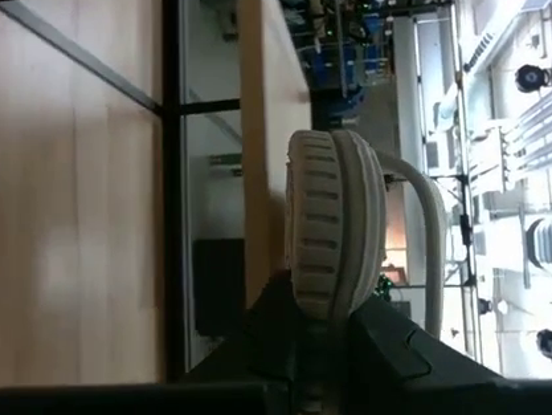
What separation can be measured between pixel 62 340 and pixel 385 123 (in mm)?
3941

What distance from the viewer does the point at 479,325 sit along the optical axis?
3688mm

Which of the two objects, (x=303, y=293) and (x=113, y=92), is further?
(x=113, y=92)

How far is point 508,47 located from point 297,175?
166.47 inches

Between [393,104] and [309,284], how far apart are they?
4.10m

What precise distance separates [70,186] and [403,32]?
414.8 cm

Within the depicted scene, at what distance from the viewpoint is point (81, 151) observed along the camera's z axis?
299mm

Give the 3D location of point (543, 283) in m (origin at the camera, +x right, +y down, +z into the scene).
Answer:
(2.202, 0.620, 3.479)

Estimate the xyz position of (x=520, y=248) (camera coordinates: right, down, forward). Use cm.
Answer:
(203.6, 34.0, 352.6)

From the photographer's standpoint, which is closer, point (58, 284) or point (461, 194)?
point (58, 284)

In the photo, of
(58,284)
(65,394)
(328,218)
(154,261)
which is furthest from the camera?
(154,261)

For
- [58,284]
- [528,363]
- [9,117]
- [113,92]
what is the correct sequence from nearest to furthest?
[9,117], [58,284], [113,92], [528,363]

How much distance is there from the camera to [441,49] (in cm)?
380.8

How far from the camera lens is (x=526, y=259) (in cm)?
351.0

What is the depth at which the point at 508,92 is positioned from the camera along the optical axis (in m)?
3.59

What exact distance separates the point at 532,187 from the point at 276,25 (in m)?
3.89

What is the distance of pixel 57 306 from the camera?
267mm

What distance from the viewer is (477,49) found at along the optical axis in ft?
12.09

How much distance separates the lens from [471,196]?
12.315 feet

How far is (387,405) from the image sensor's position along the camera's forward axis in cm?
6.5

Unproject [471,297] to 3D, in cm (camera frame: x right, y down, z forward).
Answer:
(171.2, 78.5, 371.3)

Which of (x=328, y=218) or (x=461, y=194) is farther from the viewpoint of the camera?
(x=461, y=194)

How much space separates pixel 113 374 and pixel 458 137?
3.92 m
